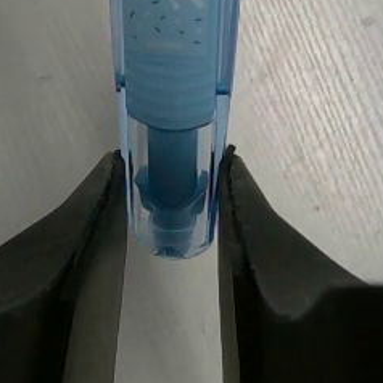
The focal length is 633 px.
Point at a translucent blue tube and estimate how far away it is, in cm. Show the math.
Position in the image: (171, 36)
Opposite edges: (114, 70), (234, 70)
Apparent size = 234 − 114 = 120 px
Physical size ≈ 2.5 cm
Distance from the camera = focal length × physical size / apparent size = 633 × 2.5 / 120 = 13.2 cm
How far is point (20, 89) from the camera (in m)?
0.29
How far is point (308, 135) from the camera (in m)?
0.29
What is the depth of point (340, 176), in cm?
29.0
